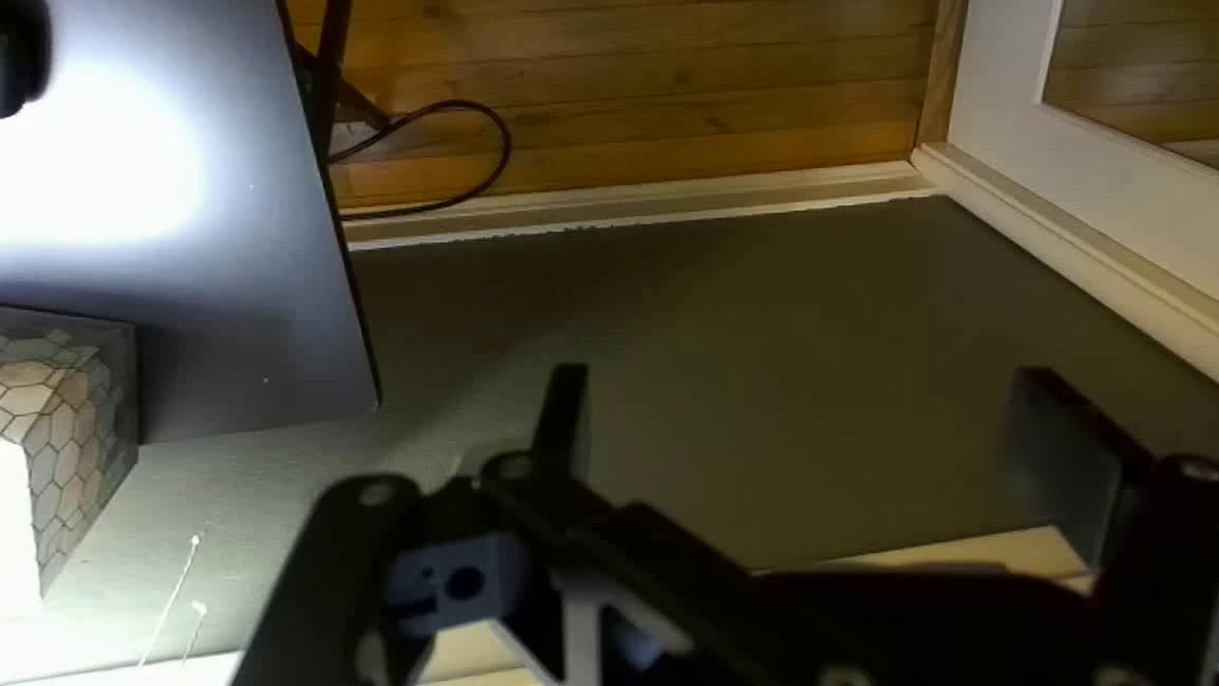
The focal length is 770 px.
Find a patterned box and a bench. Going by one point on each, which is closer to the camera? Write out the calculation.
Patterned box: at (72, 439), depth ≈ 43.4 cm
Bench: at (251, 343), depth ≈ 52.0 cm
Depths: 43.4 < 52.0
Closer: patterned box
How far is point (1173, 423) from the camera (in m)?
0.694
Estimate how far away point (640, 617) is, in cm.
8.3
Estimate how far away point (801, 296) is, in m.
0.920
